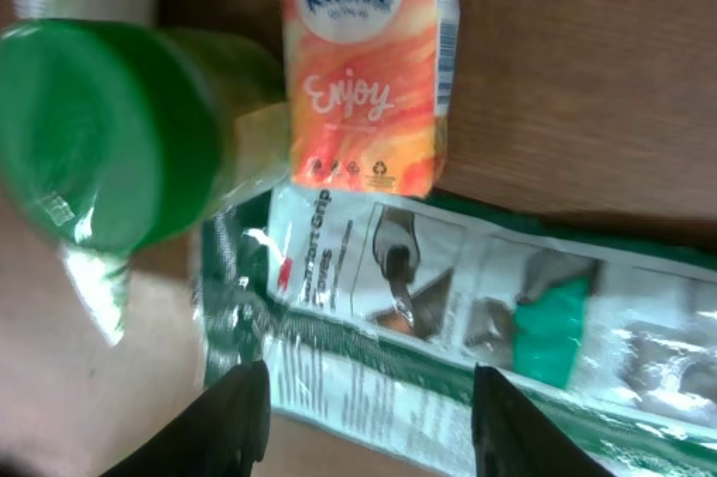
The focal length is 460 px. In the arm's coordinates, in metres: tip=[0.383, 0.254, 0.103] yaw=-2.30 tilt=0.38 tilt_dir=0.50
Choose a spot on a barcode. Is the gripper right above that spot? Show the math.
Barcode: pixel (448, 27)
Spot straight below the gripper: (440, 250)
Offset right in the image ≈ -0.001 m
Offset up in the image ≈ 0.079 m
Image right, in the arm's axes = (cos(yaw), sin(yaw)) = (cos(-2.30), sin(-2.30)) = (-0.666, -0.746)
Image up, in the arm's axes = (-sin(yaw), cos(yaw)) = (0.746, -0.666)
Move = offset right · image right + offset up · image up = -0.001 · (-0.666, -0.746) + 0.079 · (0.746, -0.666) = (0.060, -0.052) m
Goal = tip + move = (0.383, 0.254) + (0.060, -0.052) = (0.443, 0.202) m
Distance to move = √(0.060² + (-0.052)²) = 0.079 m
Lined up (within 0.02 m)? 0.079 ≥ 0.02, so no
